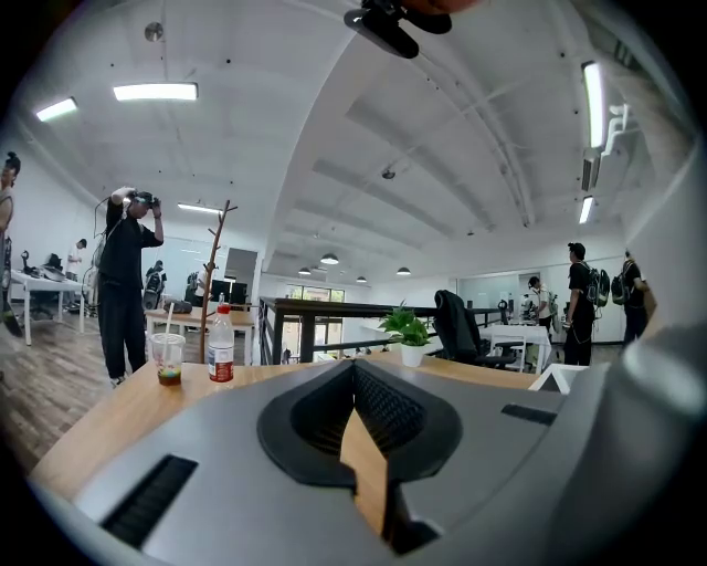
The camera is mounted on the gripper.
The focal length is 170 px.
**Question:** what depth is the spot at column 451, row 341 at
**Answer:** 1130 millimetres

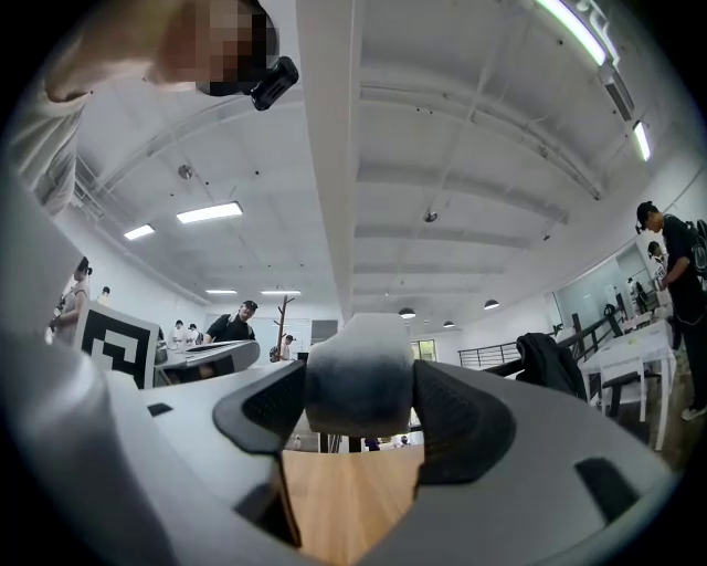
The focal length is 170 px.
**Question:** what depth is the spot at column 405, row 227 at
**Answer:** 3544 millimetres

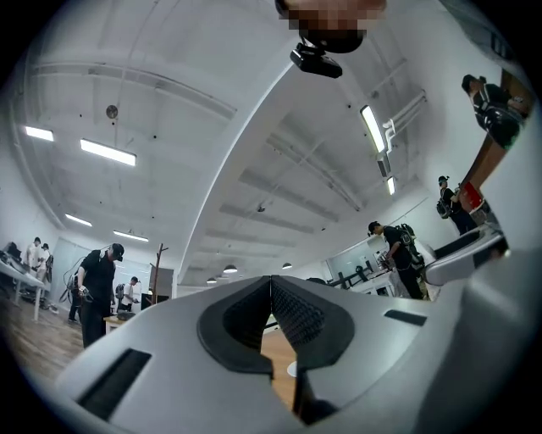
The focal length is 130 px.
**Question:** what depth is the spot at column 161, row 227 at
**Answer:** 4031 millimetres

